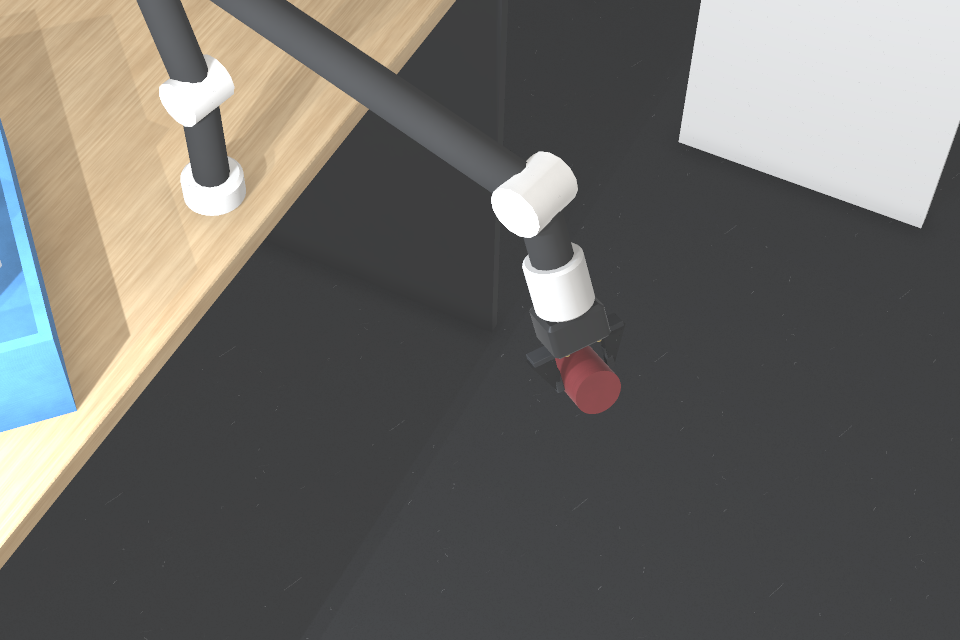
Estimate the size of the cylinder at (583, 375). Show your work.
True size: about 6.3 cm
Edges: (568, 357), (610, 406)
Size in pixels = sqrt((610 - 568)^2 + (406 - 357)^2) = 65 px
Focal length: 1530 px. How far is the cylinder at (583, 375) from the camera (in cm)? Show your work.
Distance from the camera = focal length * true size / size in pixels = 1530 * 6.3 / 65 = 148.3 cm
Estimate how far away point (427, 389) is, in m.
2.663
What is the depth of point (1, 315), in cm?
164.1
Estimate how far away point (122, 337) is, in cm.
162.9
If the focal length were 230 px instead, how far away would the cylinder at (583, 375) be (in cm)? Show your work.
Distance from the camera = focal length * true size / size in pixels = 230 * 6.3 / 65 = 22.3 cm
